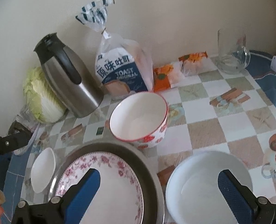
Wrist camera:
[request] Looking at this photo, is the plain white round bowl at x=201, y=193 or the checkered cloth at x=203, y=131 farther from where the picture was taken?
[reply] checkered cloth
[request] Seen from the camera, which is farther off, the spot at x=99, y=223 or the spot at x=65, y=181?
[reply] spot at x=65, y=181
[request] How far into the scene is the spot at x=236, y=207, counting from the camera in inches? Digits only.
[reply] 2.2
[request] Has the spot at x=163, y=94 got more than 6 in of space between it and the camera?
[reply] Yes.
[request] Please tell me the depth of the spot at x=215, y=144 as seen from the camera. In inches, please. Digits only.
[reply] 8.8
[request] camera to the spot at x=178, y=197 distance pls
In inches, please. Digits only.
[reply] 6.4
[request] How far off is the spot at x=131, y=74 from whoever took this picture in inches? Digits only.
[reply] 13.1
